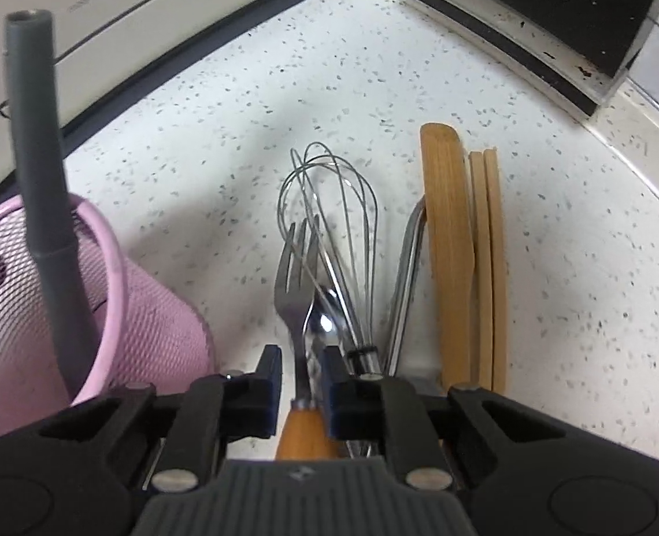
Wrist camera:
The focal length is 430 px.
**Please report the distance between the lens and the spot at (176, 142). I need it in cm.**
I'd estimate 25 cm.

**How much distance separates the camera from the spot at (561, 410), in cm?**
18 cm.

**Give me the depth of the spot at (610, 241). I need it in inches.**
It's roughly 8 in from the lens.

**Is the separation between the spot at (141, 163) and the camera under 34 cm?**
Yes

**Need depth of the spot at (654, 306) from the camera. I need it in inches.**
I'd say 8 in.

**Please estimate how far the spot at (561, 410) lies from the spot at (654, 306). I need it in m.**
approx 0.09 m

